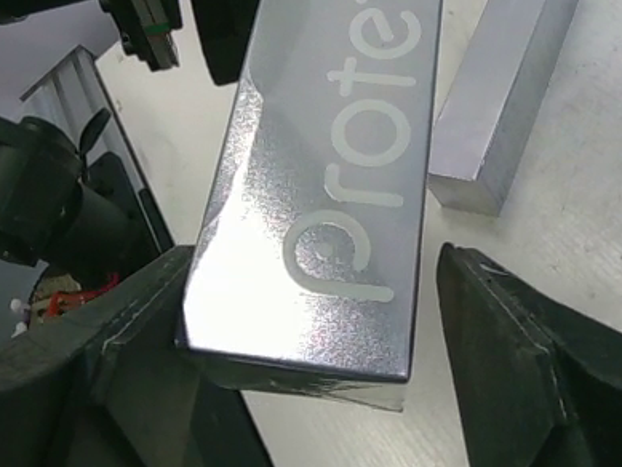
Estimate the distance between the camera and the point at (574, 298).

0.323 m

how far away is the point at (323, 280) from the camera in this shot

0.120 m

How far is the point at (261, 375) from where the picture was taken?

0.122 m

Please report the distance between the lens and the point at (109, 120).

0.595 m

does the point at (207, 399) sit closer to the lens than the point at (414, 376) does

No

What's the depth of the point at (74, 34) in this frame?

0.688 m

